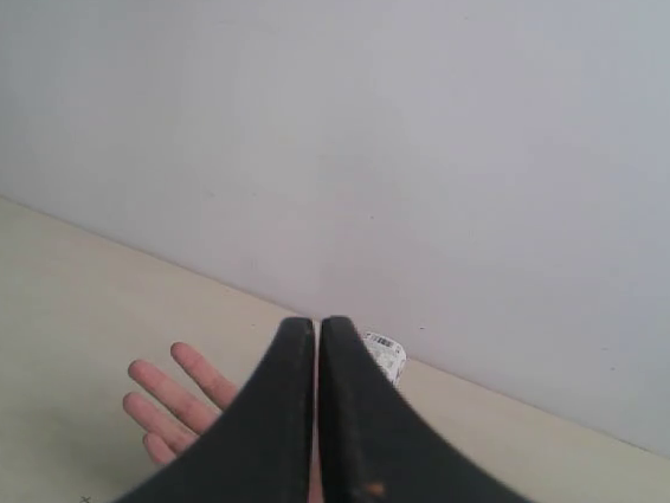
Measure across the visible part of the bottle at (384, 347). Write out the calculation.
Real size: about 5.3 cm
Edge pixels: (373, 332), (401, 372)
Size in pixels = sqrt((401 - 373)^2 + (372 - 332)^2) = 49 px
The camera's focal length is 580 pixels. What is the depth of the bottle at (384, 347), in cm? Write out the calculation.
Distance from the camera = focal length * real size / size in pixels = 580 * 5.3 / 49 = 62.7 cm
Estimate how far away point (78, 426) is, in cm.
53.2
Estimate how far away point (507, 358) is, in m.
0.697
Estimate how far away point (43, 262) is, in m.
0.796
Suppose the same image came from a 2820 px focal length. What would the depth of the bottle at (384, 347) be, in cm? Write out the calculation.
Distance from the camera = focal length * real size / size in pixels = 2820 * 5.3 / 49 = 305.0 cm
